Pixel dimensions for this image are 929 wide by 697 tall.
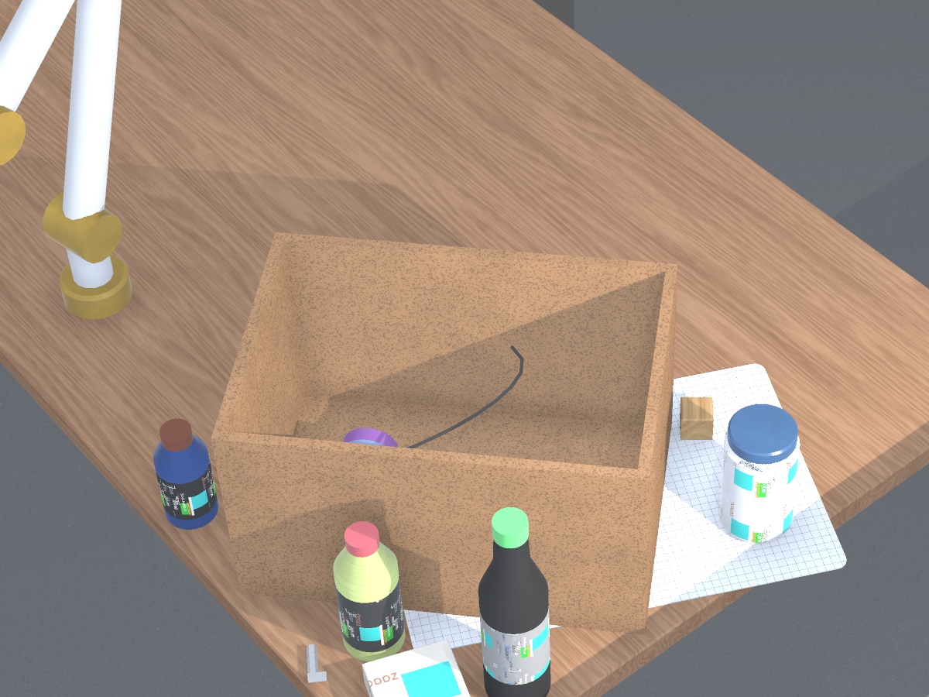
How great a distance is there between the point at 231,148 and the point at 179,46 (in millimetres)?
200

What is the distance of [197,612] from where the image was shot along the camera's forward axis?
2.833m

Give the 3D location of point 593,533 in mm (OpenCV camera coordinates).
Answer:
(112, 161, 1930)

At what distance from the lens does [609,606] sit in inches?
78.90

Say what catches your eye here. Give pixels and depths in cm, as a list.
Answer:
- bottle [184, 476]: 207.9 cm

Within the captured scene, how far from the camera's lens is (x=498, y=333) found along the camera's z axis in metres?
2.132

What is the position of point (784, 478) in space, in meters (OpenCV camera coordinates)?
(0.292, 0.118, 2.025)

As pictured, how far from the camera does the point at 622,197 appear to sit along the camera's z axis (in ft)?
7.970

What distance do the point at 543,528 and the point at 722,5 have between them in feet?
6.158

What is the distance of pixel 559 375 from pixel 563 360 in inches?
0.86

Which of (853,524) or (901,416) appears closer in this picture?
(901,416)

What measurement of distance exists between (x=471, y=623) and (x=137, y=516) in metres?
1.005

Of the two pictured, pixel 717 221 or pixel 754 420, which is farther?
pixel 717 221

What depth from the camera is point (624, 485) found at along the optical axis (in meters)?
1.877

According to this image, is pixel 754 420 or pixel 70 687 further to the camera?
pixel 70 687

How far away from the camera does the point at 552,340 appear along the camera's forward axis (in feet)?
6.978

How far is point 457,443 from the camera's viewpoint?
2.191 metres

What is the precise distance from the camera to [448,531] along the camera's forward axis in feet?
6.435
